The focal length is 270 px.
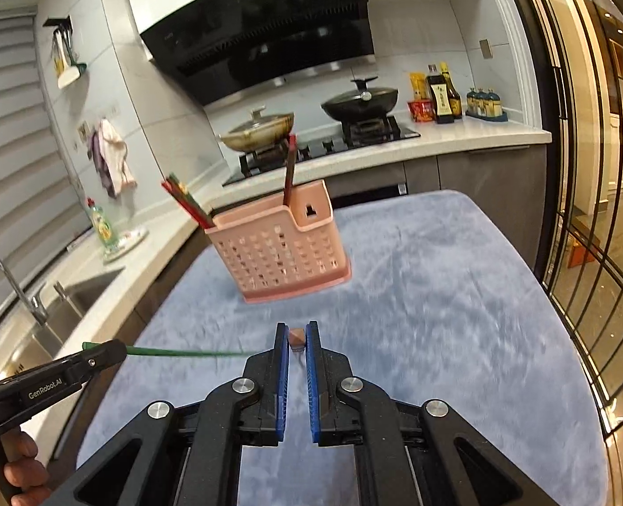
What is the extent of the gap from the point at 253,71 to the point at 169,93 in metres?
0.40

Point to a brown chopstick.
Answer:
(296, 337)

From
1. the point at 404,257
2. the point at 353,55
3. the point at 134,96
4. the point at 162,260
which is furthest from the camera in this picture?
the point at 353,55

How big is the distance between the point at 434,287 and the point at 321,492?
0.937 feet

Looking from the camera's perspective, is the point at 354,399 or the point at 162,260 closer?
the point at 354,399

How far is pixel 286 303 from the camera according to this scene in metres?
0.42

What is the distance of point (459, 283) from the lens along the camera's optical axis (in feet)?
1.10

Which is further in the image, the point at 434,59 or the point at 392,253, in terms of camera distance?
the point at 434,59

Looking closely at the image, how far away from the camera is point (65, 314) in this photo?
0.61 meters

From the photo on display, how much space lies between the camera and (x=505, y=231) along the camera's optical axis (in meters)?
0.91

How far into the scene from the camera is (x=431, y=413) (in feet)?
0.20

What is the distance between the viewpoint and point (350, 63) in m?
1.07

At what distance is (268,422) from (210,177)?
4.280 ft

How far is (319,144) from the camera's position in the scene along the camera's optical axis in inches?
43.82

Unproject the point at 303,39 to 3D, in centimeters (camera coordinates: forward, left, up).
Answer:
(94.0, 2.1, 94.2)

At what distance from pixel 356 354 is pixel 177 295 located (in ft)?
1.41

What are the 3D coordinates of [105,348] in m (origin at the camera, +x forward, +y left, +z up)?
(0.152, 0.152, -0.069)

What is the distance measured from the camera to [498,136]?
2.320ft
